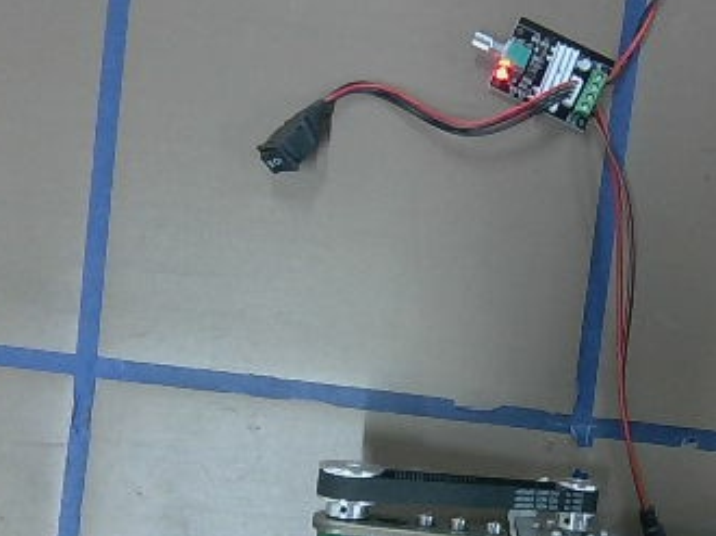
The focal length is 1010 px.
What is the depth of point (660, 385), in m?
0.48
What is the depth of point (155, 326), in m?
0.48
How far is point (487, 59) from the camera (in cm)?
47.1
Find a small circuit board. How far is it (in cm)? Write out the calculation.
Location: (541, 57)
Endpoints: (493, 45), (599, 96)
Size in the image = √((599 - 493)² + (96 - 45)²) = 118 px
Real size ≈ 5.4 cm
Depth = focal length · real size / size in the image = 1010 · 5.4 / 118 = 46.2 cm
